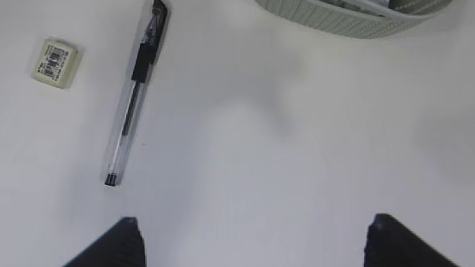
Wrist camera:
29 cm forward along the gripper axis — would that still leave it short of the yellow eraser at pixel 54,63? Yes or no? Answer: no
How far should the fingers shift up or down, in the wrist frame, to be in line with the green basket at pixel 341,15? I need it in cm. Reply in plain English. Answer: Move 3.3 cm up.
Where is the yellow eraser at pixel 54,63 left-right relative to the gripper fingers, and how far? I need it in cm. Reply in plain English. Answer: Just about 14.5 cm left.
Approach-axis distance from fingertips to the green basket at pixel 341,15, please. I need it in cm. Reply in plain English. Answer: About 18.6 cm, forward only.
left or right of the jaws: the green basket at pixel 341,15
Reply in plain English. Answer: My answer: right.
